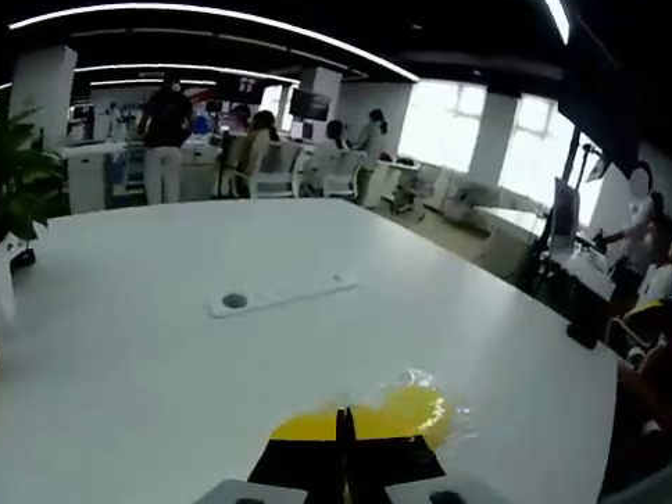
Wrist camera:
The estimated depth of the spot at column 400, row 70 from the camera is 4629 millimetres.
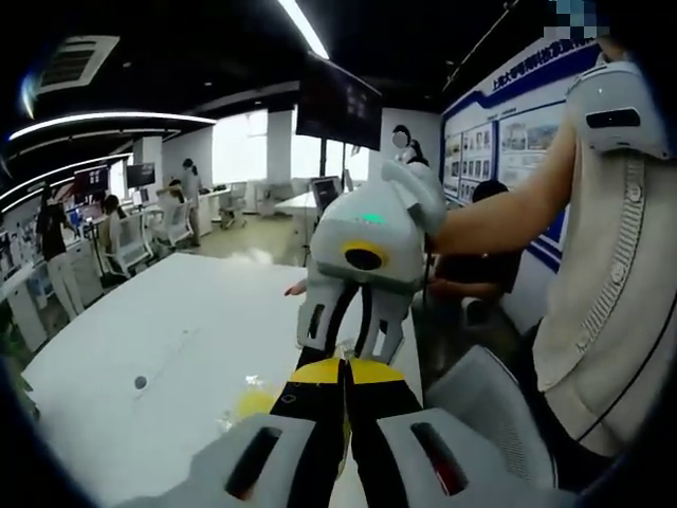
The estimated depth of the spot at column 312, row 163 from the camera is 4685 millimetres.
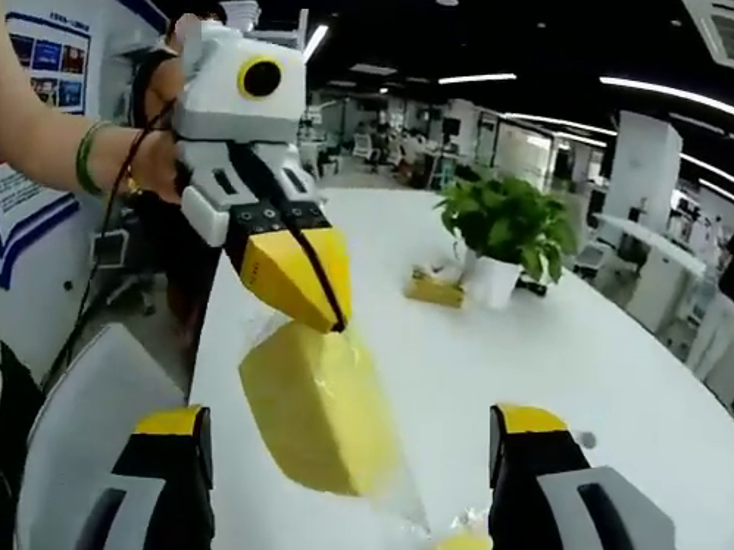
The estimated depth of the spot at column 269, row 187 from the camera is 157 millimetres.
